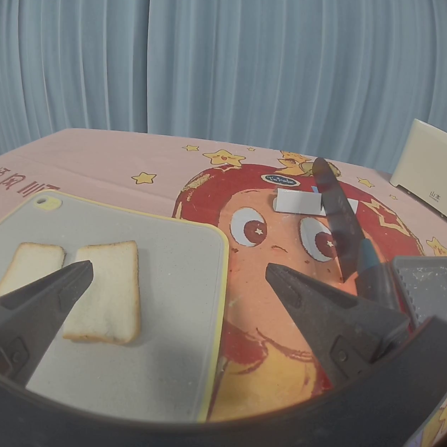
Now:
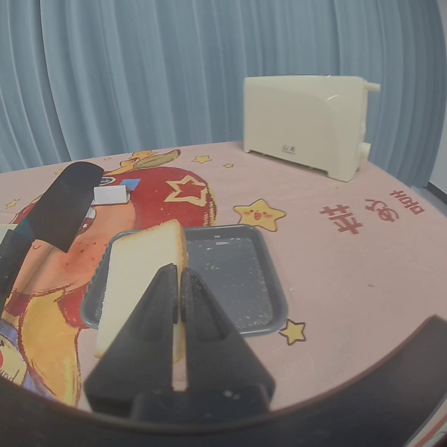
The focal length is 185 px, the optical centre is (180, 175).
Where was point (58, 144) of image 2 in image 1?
[136, 113]
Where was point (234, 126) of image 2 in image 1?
[329, 144]
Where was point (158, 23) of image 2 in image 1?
[284, 17]
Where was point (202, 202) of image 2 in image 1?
[406, 232]
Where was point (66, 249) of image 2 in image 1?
[343, 279]
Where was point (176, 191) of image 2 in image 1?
[379, 215]
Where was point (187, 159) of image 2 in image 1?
[352, 178]
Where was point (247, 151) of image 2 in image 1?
[395, 185]
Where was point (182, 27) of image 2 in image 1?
[308, 29]
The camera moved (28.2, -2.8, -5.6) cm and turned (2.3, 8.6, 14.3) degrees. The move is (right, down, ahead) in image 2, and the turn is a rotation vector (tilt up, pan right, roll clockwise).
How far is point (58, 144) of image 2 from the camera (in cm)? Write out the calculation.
Match in image 1: (136, 113)
Lens distortion: too large to triangulate
Estimated depth ≈ 99.3 cm
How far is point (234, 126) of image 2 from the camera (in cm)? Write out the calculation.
Match in image 1: (329, 144)
Lens distortion: too large to triangulate
Estimated depth ≈ 92.6 cm
